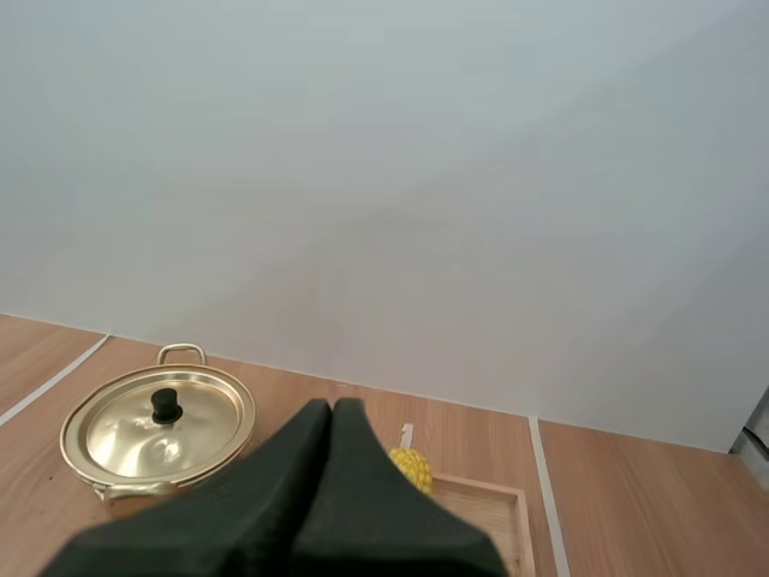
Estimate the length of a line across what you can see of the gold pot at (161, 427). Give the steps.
True size ~ 16.8 cm
Edge pixels: (80, 477), (238, 380)
Apparent size = sqrt((238 - 80)**2 + (477 - 380)**2) = 185 px
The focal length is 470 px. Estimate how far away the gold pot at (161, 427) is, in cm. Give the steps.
Distance from the camera = focal length * true size / apparent size = 470 * 16.8 / 185 = 42.7 cm
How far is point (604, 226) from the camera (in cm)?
50.6
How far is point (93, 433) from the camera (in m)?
0.426
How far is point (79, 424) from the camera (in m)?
0.428
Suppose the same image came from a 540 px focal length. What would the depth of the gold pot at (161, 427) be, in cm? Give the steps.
Distance from the camera = focal length * true size / apparent size = 540 * 16.8 / 185 = 49.0 cm
